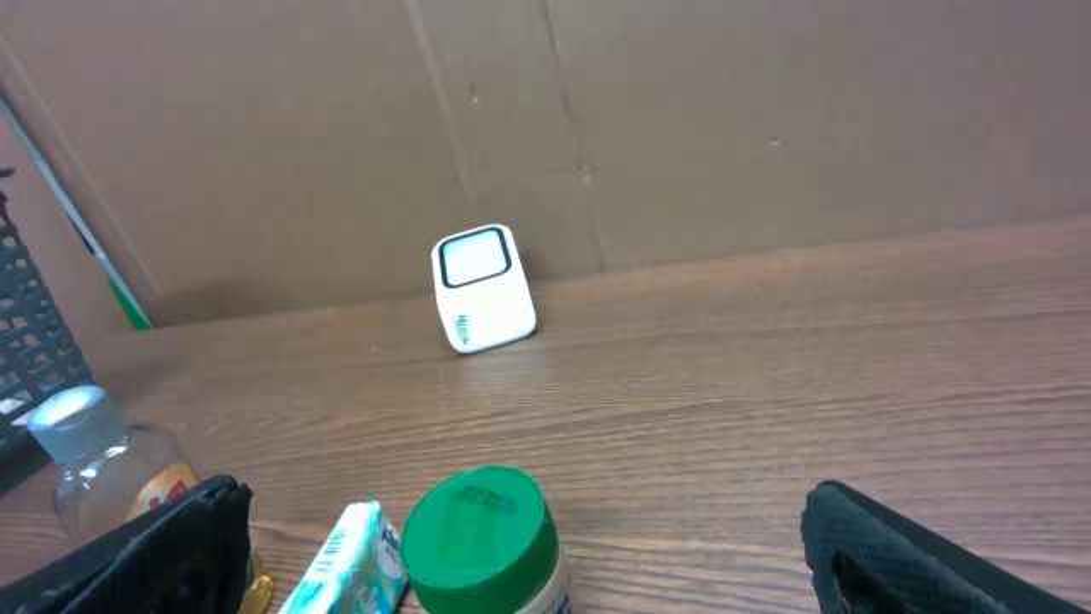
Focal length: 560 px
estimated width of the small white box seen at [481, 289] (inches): 3.5
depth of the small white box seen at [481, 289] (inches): 21.0
